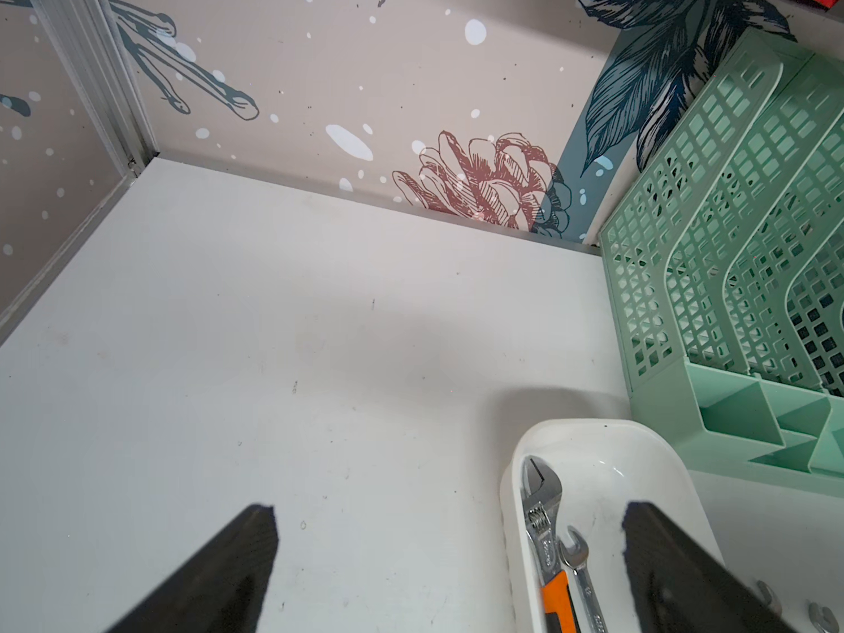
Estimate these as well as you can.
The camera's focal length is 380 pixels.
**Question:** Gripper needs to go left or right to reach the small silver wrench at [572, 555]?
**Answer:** right

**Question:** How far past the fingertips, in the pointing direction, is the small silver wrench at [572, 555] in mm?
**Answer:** 139

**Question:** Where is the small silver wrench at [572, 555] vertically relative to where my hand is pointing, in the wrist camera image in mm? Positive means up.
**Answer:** -245

